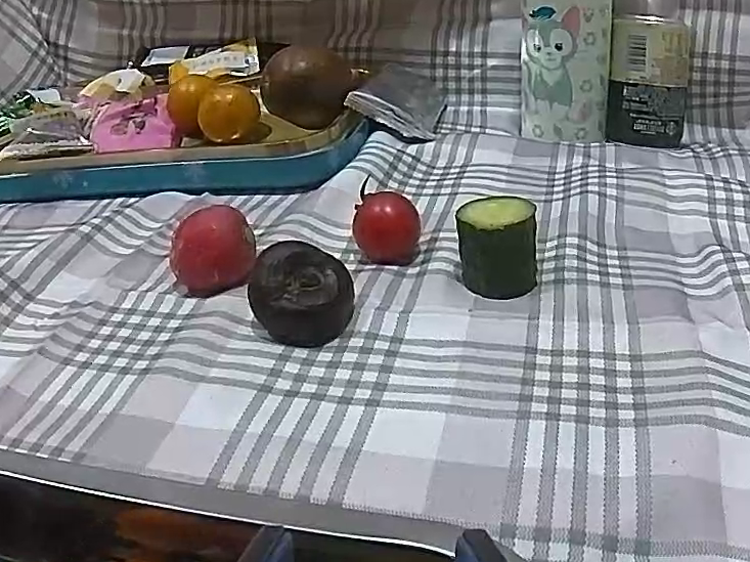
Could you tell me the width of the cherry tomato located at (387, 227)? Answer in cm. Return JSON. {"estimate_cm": 3.5}
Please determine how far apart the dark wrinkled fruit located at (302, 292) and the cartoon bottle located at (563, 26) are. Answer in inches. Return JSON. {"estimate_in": 11.5}
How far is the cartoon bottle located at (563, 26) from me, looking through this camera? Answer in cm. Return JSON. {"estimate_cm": 46.8}
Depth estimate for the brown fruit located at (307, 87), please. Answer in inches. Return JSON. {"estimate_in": 18.9}
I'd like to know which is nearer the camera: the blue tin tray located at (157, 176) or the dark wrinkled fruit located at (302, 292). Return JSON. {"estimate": "dark wrinkled fruit"}
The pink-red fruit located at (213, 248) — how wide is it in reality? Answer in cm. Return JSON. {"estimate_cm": 4.2}
